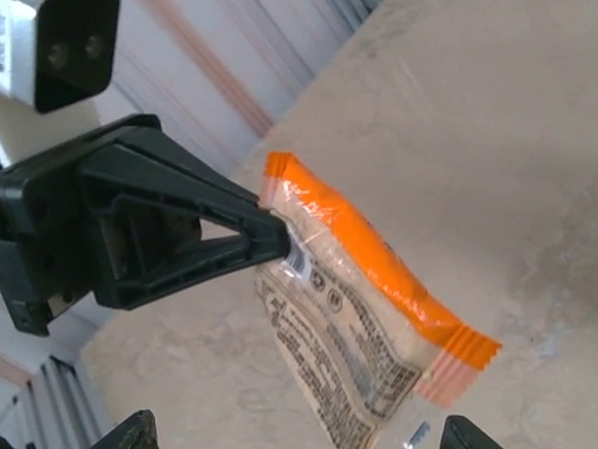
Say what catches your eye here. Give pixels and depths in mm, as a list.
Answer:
- packet (361, 330): 169 mm

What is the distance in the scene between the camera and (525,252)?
16.17 inches

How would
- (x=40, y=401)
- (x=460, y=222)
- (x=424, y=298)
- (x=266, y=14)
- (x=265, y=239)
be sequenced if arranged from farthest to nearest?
1. (x=266, y=14)
2. (x=40, y=401)
3. (x=460, y=222)
4. (x=265, y=239)
5. (x=424, y=298)

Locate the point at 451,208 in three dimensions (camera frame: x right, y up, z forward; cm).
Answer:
(13.6, 1.4, 48.7)

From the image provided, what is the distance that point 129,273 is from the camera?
22.0cm

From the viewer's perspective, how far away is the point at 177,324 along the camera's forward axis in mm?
634

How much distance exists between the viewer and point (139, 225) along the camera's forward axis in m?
0.215

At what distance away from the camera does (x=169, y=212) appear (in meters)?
0.226

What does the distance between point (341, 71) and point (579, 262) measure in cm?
49.7

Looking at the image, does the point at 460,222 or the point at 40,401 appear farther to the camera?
the point at 40,401

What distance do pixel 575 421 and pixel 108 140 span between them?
0.976 ft

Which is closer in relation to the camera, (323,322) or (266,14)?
(323,322)

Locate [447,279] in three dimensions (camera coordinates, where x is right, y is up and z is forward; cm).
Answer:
(12.0, -4.4, 44.0)

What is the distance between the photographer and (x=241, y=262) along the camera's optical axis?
0.208 metres

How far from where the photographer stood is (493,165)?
490 mm

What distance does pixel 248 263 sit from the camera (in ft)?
0.680

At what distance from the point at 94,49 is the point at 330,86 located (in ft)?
2.001

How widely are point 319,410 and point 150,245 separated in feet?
0.308
